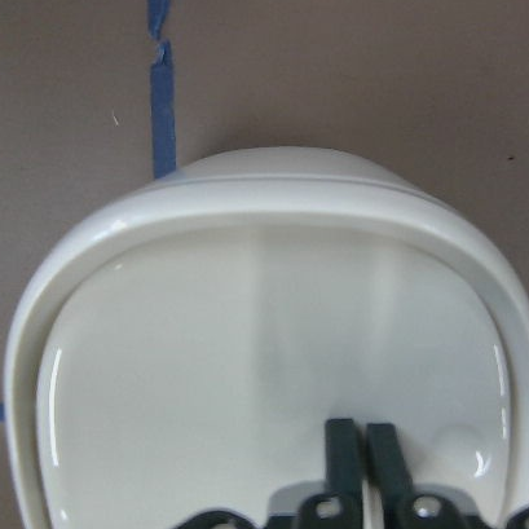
> Lateral offset, tool tip to the spot @ (273, 320)? Roughly is fine. Tell me briefly.
Roughly 21mm to the left.
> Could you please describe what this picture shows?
A glossy white dish-like object with rounded corners sits on a brownish surface marked with blue tape, with dark gripper fingers above it at the bottom of the view.
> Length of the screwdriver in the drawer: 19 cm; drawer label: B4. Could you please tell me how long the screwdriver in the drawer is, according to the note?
The screwdriver in the drawer is 19 cm long.
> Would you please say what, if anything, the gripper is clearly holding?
Nothing that can be clearly seen
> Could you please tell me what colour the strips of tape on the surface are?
The strips of tape are blue.
